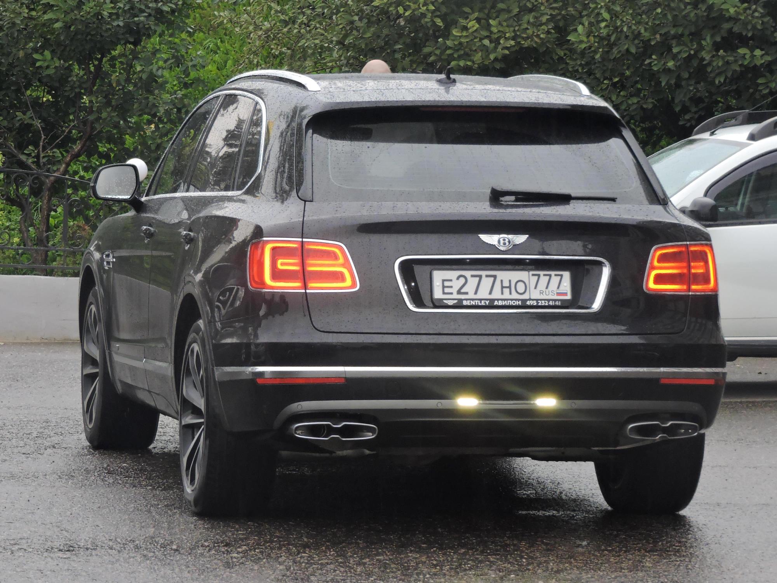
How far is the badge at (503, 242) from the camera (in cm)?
1387.2
